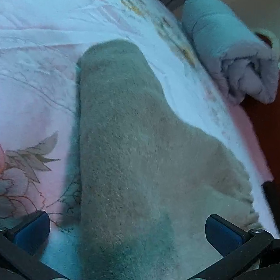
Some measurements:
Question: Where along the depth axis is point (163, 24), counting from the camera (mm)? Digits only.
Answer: 807

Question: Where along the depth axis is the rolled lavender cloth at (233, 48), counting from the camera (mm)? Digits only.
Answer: 907

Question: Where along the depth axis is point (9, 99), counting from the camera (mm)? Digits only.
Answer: 141

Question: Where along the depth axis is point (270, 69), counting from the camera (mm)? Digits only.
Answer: 996

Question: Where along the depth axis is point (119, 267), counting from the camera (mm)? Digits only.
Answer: 108

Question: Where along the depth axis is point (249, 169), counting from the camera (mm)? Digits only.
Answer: 769

